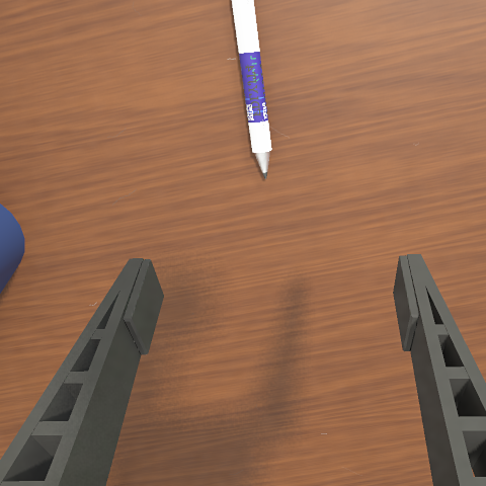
Robot, how far are your fingertips from the pen @ [252, 80], in millimetres? Answer in JSON.
Answer:
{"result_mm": 113}
Checking alignment with the spot at pixel [392, 139]: does the arm go left or right? Answer in JSON.
Answer:
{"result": "right"}
I need the approach-axis distance from the fingertips to the spot at pixel [45, 122]. I need it in millimetres. Answer in JSON.
Answer:
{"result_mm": 114}
Please say if the spot at pixel [45, 122] is on the left or right of the tool. Answer in JSON.
Answer:
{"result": "left"}
For this image, determine the depth of the spot at pixel [392, 139]. I need it in millimetres. Answer in JSON.
Answer:
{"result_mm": 221}
